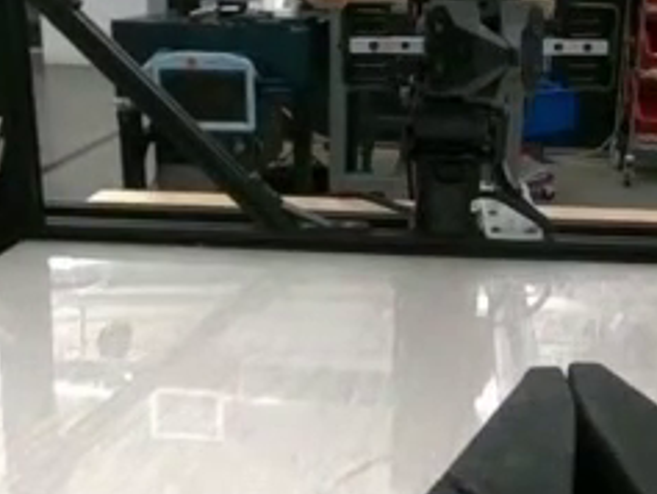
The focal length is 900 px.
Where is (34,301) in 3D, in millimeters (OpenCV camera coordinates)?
(-200, 38, 666)

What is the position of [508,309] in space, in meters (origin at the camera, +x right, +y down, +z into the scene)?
(0.133, 0.045, 0.643)

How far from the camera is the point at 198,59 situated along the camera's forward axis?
2.72m

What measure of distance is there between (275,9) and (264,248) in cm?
210.1

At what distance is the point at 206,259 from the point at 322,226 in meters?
0.10

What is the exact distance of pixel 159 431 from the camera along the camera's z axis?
489 millimetres

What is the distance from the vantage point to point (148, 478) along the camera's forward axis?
44.8cm

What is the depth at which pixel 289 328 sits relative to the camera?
0.61 meters

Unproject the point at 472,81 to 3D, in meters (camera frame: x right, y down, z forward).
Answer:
(0.098, -0.111, 0.597)

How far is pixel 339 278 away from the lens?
70.7 centimetres

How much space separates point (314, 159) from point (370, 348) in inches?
94.73

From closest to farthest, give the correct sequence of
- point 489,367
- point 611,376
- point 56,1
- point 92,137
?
1. point 611,376
2. point 489,367
3. point 56,1
4. point 92,137

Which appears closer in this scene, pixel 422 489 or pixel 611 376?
pixel 611 376

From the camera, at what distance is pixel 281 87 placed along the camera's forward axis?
2774mm

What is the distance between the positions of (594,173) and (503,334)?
12.731ft

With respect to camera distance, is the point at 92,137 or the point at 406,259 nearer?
the point at 406,259

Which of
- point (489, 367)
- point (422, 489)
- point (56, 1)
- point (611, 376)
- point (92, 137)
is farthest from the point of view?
point (92, 137)

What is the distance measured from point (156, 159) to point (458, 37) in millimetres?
2450

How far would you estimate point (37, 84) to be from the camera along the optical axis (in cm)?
77.9

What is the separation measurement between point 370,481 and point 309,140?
8.246ft

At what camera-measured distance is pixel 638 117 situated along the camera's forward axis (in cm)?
429.8

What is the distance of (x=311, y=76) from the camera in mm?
2790

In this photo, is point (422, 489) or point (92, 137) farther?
point (92, 137)
